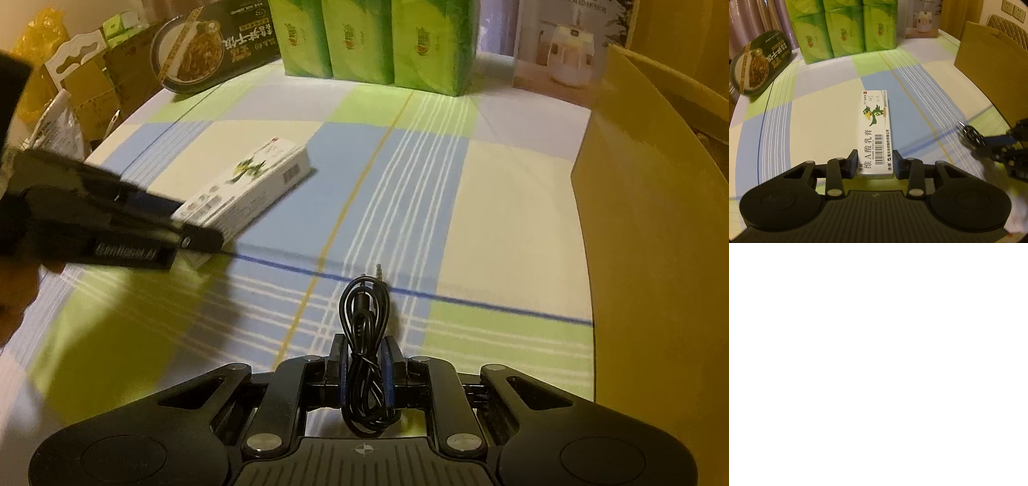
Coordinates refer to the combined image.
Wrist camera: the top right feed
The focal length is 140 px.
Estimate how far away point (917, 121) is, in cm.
20.7
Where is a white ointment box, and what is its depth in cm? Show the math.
Pixel: (875, 133)
Edge pixels: (858, 134), (890, 134)
Apparent size = 890 - 858 = 32 px
Actual size ≈ 3.8 cm
Distance from the camera = focal length · actual size / apparent size = 140 · 3.8 / 32 = 16.6 cm
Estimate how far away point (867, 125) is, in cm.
17.0
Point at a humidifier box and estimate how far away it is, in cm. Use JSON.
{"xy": [923, 19], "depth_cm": 33.4}
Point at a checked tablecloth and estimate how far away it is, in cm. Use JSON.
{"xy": [822, 116], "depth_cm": 21.6}
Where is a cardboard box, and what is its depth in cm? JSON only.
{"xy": [990, 71], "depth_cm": 20.1}
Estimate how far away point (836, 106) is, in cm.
22.7
